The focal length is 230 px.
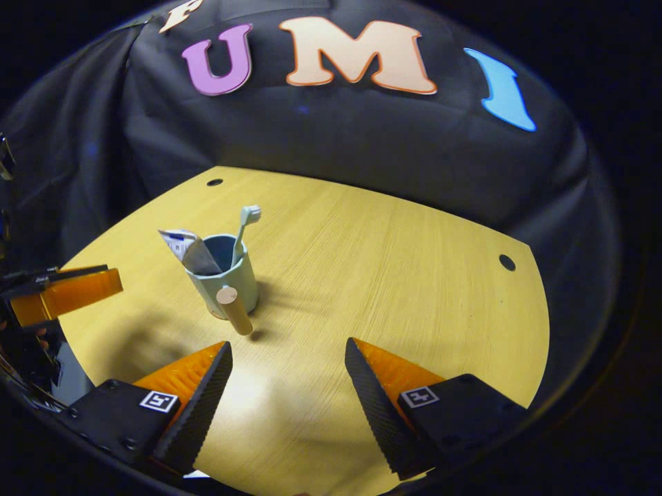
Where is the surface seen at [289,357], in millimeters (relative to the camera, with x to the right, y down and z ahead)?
(-44, 151, 236)

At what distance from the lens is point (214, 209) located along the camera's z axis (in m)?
0.475

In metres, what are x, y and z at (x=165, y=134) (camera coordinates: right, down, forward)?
(-0.517, -0.444, 0.489)

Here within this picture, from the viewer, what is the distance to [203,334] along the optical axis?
0.241m

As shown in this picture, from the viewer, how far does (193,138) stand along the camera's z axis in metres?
0.552

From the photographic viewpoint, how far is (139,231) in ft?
1.286

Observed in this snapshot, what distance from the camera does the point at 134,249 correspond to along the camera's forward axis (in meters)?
0.347

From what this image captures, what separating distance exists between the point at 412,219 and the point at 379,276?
0.717 ft

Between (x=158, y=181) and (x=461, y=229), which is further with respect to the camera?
(x=158, y=181)

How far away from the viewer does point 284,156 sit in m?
0.570

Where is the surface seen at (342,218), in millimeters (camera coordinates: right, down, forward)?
(26, -70, 470)

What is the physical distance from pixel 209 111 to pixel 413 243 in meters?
0.679

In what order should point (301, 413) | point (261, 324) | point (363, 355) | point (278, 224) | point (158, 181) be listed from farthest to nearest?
point (158, 181) → point (278, 224) → point (261, 324) → point (301, 413) → point (363, 355)

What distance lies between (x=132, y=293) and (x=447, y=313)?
526 millimetres

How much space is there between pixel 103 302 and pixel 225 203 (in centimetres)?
39.1

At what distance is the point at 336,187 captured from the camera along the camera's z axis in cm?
58.7

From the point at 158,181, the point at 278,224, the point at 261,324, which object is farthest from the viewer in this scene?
the point at 158,181

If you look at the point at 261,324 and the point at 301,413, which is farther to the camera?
the point at 261,324

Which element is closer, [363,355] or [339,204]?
[363,355]

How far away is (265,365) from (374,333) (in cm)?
14.7

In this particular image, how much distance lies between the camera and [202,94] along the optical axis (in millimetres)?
420

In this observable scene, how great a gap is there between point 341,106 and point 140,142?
0.691 m

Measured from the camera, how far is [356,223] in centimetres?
46.1
